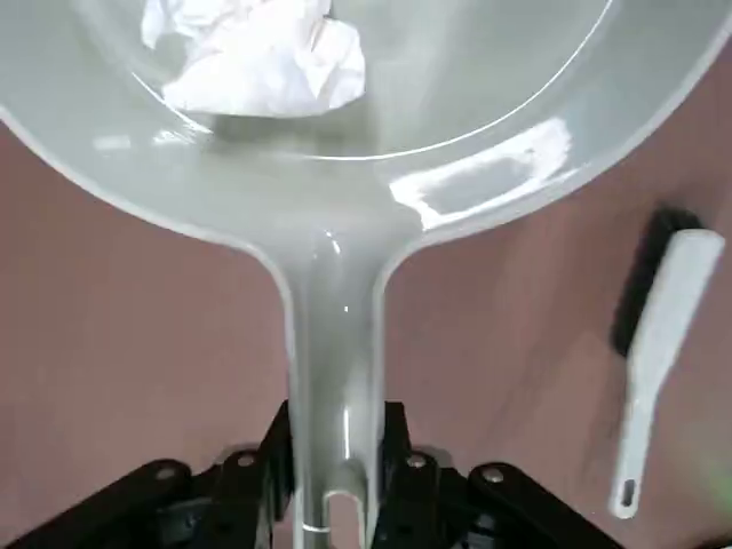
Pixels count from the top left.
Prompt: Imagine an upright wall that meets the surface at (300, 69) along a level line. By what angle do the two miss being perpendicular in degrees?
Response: About 10 deg

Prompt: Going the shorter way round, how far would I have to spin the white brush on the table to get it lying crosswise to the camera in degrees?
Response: About 88 deg

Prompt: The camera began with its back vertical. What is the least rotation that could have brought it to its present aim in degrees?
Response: About 67 deg

